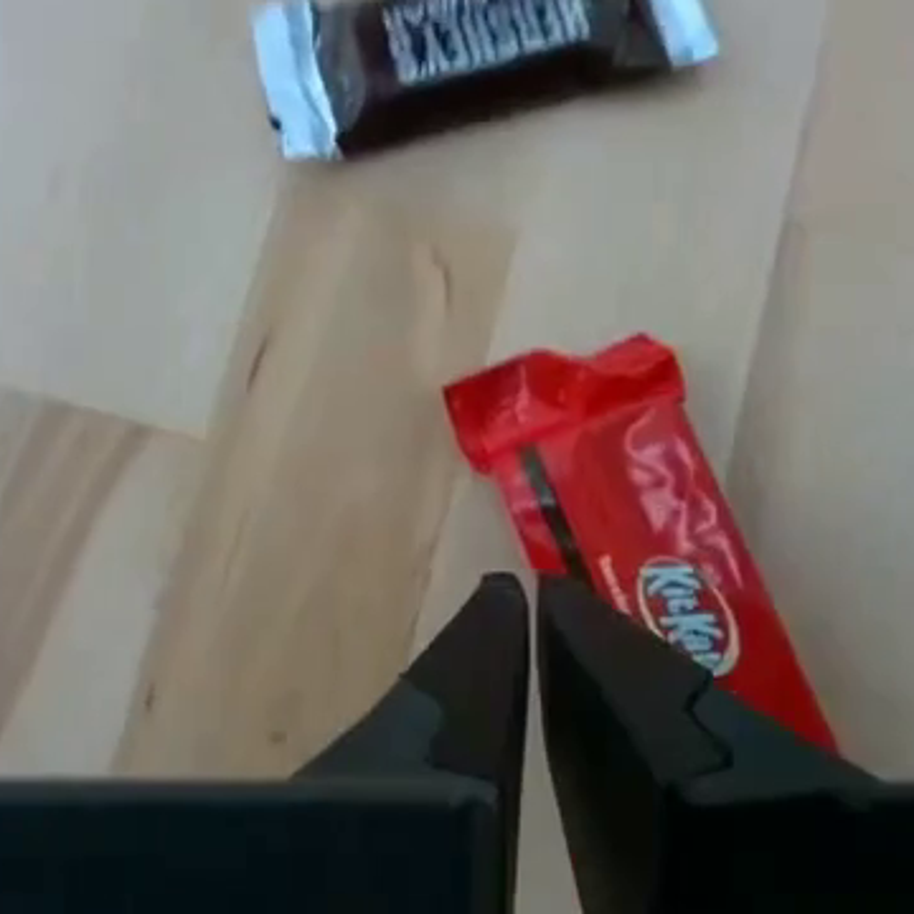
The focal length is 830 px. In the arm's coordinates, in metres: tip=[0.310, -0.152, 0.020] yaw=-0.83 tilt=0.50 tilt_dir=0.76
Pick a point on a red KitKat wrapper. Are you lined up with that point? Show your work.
Red KitKat wrapper: at (656, 572)
Going straight down, the gripper lands at: (521, 605)
Offset right in the picture ≈ 0.020 m
Offset up in the picture ≈ 0.004 m
Picture right, in the arm's axes = (cos(yaw), sin(yaw)) = (cos(-0.83), sin(-0.83)) = (0.675, -0.738)
Picture up, in the arm's axes = (-sin(yaw), cos(yaw)) = (0.738, 0.675)
Move = offset right · picture right + offset up · picture up = 0.020 · (0.675, -0.738) + 0.004 · (0.738, 0.675) = (0.016, -0.012) m
New position = tip + move = (0.310, -0.152) + (0.016, -0.012) = (0.326, -0.164) m
Length of the move = √(0.016² + (-0.012)²) = 0.02000 m
Lined up (within 0.02 m)? 0.02000 ≥ 0.02, so no
